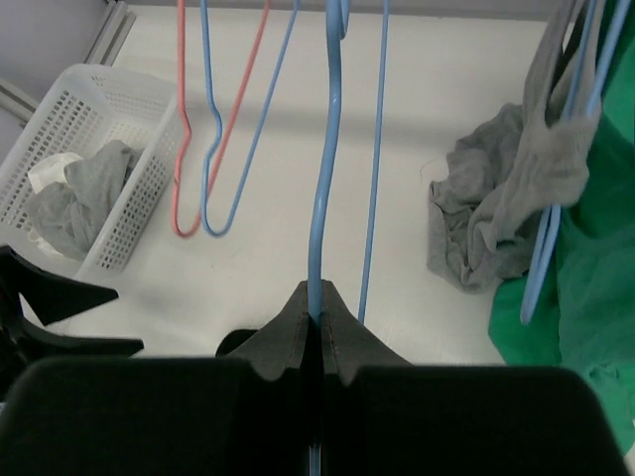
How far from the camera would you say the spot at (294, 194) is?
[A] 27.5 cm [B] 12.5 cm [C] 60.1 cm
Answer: C
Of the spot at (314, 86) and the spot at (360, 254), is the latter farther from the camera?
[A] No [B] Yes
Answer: A
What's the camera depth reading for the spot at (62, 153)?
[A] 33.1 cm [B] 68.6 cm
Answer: B
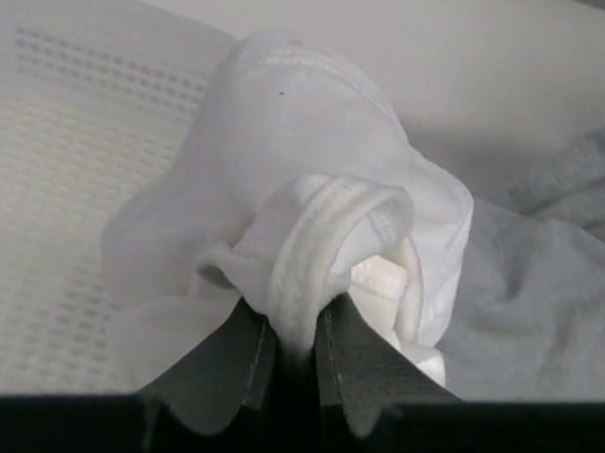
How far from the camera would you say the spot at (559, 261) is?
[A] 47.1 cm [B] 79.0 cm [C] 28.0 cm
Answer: A
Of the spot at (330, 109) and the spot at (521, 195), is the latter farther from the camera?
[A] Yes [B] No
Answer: A
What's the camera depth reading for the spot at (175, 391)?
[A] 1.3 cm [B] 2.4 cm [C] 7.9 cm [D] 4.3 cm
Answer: C
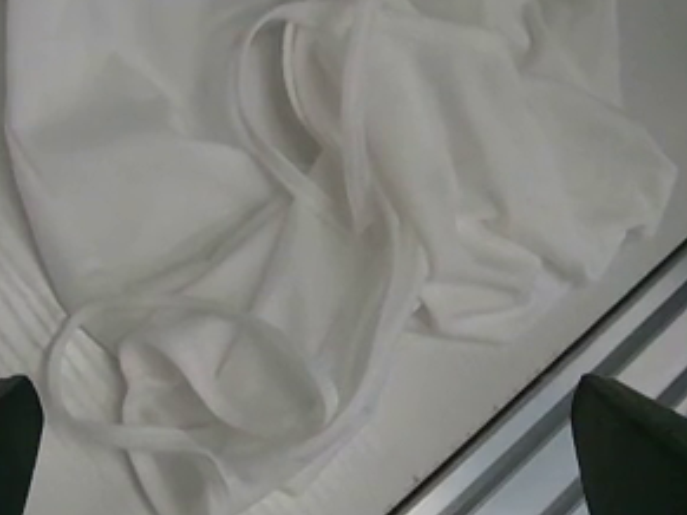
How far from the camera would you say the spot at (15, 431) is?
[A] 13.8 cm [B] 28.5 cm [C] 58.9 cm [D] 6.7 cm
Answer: A
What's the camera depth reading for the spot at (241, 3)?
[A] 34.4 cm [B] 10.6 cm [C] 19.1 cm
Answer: A
